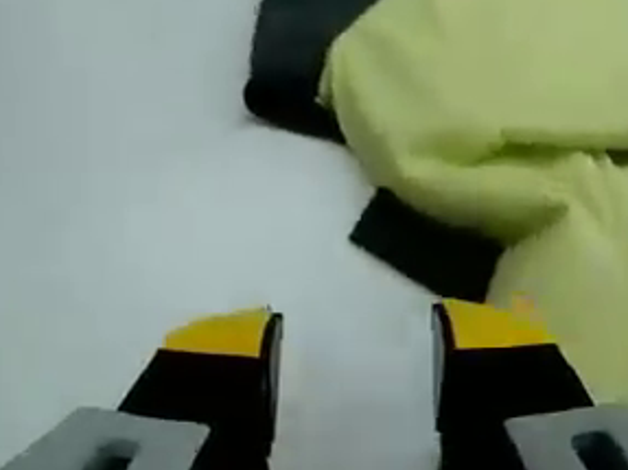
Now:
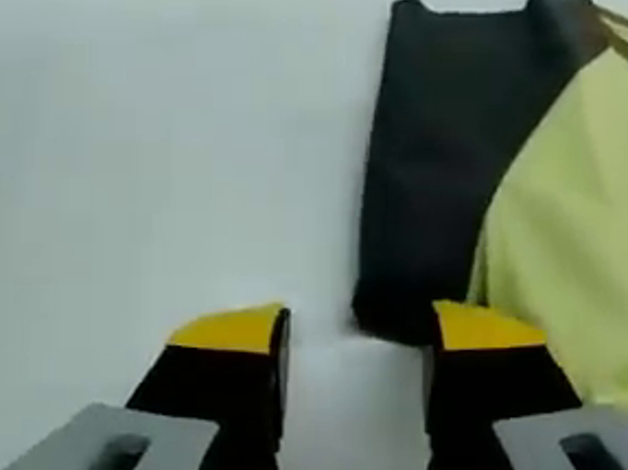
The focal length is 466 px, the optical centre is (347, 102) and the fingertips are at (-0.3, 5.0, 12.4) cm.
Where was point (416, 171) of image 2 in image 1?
[282, 13]
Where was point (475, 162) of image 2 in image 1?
[333, 9]
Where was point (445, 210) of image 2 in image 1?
[300, 36]
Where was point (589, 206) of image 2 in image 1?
[424, 39]
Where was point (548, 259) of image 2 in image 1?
[382, 73]
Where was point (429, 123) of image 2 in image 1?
out of view
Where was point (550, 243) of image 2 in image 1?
[385, 63]
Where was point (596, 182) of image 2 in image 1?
[434, 23]
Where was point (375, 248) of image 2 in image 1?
[258, 66]
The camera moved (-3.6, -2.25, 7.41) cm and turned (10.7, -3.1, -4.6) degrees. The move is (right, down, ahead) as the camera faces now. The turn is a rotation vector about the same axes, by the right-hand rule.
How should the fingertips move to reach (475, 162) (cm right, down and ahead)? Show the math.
Match in image 1: (333, 9)
Lens distortion: small
Without the rotation = (333, 9) rotated by (-10.7, 3.1, 4.6) degrees = (362, 97)
Disparity in x = 362 - 475 = -113 px
Pixels from centre = 362 - 347 = 15 px
Depth = (focal length * move right - pixels from centre * move ahead) / disparity = (466 * (-3.6) - 15 * 7.41) / (-113) = (-1677.6 - 111.15) / (-113) = -1788.75 / (-113) = 15.8 cm
Right of the camera ≈ 4.5 cm
Down from the camera ≈ 2.1 cm
From the fingertips = (right, down, depth) - fingertips = (4.5, 2.1, 15.8) - (-0.3, 5.0, 12.4) = (4.8, -2.9, 3.4) cm
Is that point where the fingertips would close? no
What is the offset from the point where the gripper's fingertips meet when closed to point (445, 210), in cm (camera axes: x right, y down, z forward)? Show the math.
Match in image 1: (300, 36)
Lens distortion: small
Without the rotation = (300, 36) rotated by (-10.7, 3.1, 4.6) degrees = (328, 121)
Disparity in x = 328 - 445 = -117 px
Pixels from centre = 328 - 347 = -19 px
Depth = (focal length * move right - pixels from centre * move ahead) / disparity = (466 * (-3.6) - (-19) * 7.41) / (-117) = (-1677.6 - (-140.79)) / (-117) = -1536.81 / (-117) = 13.1 cm
Right of the camera ≈ 2.9 cm
Down from the camera ≈ 3.2 cm
From the fingertips = (right, down, depth) - fingertips = (2.9, 3.2, 13.1) - (-0.3, 5.0, 12.4) = (3.2, -1.8, 0.7) cm
Is that point where the fingertips would close? no
